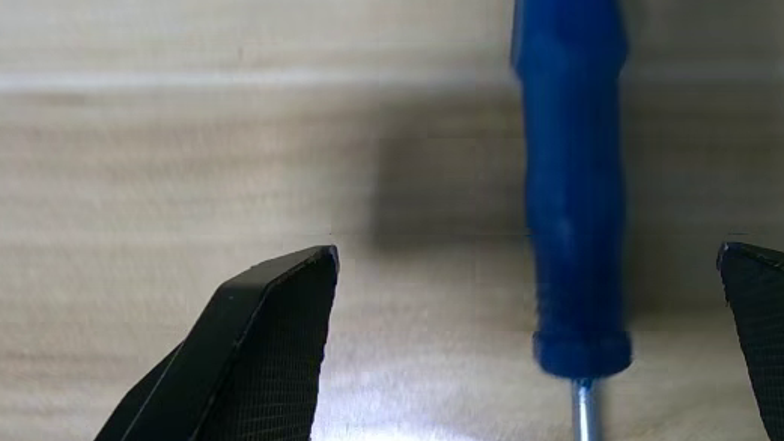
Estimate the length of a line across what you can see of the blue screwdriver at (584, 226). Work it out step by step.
True span ≈ 1.8 cm
Edges: (528, 228), (623, 226)
Span in pixels = √((623 − 528)² + (228 − 226)²) = 95 px
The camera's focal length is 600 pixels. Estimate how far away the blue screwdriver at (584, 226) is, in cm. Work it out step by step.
Distance from the camera = focal length × true span / span in pixels = 600 × 1.8 / 95 = 11.4 cm
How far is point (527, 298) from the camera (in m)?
0.12
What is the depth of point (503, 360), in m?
0.12
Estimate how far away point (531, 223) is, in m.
0.11
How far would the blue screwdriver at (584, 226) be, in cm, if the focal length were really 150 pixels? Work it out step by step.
Distance from the camera = focal length × true span / span in pixels = 150 × 1.8 / 95 = 2.8 cm
